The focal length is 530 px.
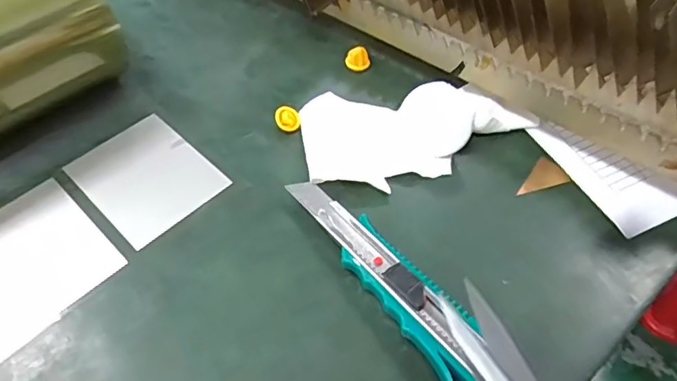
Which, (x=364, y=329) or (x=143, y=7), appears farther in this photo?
(x=143, y=7)

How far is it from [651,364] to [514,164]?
34.26 inches

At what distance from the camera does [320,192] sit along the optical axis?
367mm

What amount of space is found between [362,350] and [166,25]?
13.74 inches

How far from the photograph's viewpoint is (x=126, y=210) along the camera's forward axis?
1.210 ft

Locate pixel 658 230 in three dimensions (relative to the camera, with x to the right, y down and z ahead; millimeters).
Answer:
(223, 28, 372)

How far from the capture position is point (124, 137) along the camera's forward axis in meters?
0.408

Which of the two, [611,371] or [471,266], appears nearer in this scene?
[471,266]

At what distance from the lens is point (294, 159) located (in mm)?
391

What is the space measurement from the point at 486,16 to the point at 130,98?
28.7 cm

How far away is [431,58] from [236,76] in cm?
16.2

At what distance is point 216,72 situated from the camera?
45.1 centimetres

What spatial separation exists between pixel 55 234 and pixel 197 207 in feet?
0.310

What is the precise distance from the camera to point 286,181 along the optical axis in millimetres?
379

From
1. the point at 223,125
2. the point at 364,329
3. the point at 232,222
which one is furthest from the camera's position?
the point at 223,125

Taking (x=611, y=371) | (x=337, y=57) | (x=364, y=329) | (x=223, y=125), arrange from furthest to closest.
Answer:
(x=611, y=371) > (x=337, y=57) > (x=223, y=125) > (x=364, y=329)

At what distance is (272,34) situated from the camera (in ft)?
1.574

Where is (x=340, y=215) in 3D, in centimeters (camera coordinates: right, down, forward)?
(0.1, 1.7, 35.3)

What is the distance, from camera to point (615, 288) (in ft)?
1.116

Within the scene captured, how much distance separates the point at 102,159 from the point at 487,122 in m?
0.289

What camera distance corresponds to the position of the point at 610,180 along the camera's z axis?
0.404m

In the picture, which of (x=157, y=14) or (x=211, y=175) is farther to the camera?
(x=157, y=14)

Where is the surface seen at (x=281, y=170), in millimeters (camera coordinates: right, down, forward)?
(-42, -15, 386)
